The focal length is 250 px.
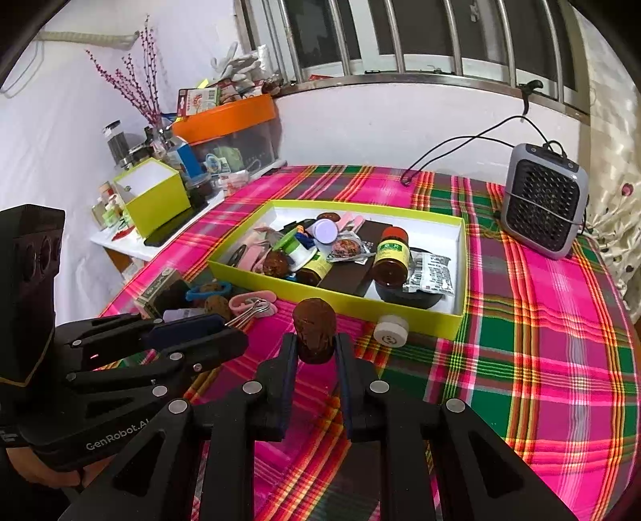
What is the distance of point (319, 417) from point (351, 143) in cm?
64.2

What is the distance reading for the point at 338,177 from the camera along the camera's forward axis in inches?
19.32

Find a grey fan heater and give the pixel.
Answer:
[543, 204]

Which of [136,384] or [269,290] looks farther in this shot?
[269,290]

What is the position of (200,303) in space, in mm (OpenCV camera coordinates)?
(-140, 33, 268)

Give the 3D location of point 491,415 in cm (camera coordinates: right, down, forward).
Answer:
(12.9, 10.5, 12.9)

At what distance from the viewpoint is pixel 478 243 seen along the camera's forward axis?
0.882 feet

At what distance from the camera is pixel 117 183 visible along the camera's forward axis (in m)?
0.51

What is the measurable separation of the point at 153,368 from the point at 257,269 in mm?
189

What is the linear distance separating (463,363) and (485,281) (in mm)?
105

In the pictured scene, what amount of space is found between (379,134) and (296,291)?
20.64 inches

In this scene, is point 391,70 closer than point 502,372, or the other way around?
point 502,372

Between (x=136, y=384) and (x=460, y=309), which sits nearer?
(x=136, y=384)

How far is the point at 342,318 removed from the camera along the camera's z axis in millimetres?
227

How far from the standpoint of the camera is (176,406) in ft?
0.21

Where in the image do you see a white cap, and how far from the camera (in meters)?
[391, 331], 0.180 meters

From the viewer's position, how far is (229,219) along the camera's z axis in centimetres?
42.7

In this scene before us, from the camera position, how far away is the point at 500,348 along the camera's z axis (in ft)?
0.55

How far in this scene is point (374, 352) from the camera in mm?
195

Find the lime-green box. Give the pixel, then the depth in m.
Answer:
[457, 326], 0.170 m
